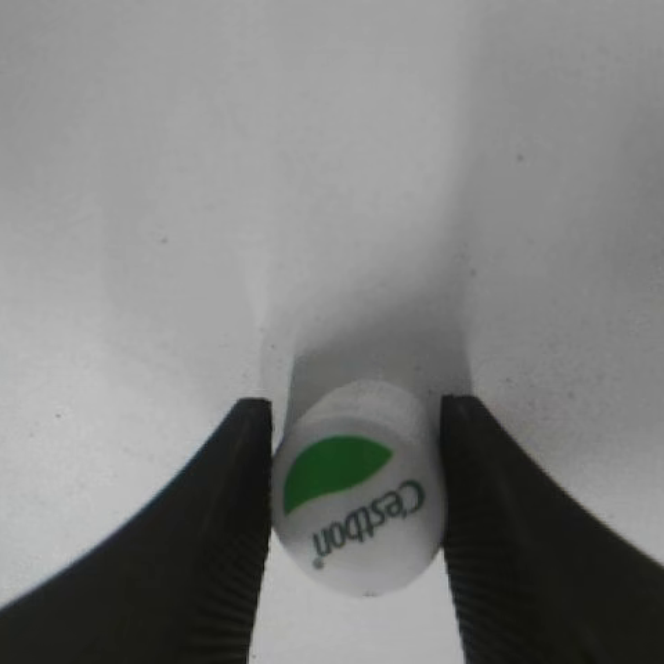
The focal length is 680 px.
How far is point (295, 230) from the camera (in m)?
0.122
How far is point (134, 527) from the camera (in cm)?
7.9
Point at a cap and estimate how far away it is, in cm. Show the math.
Location: (357, 506)
Edges: (343, 386), (369, 596)
Apparent size = √((369 − 343)² + (596 − 386)²) = 212 px
Actual size ≈ 3.6 cm
Depth = focal length × actual size ÷ apparent size = 680 × 3.6 ÷ 212 = 11.5 cm
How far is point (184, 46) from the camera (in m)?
0.115
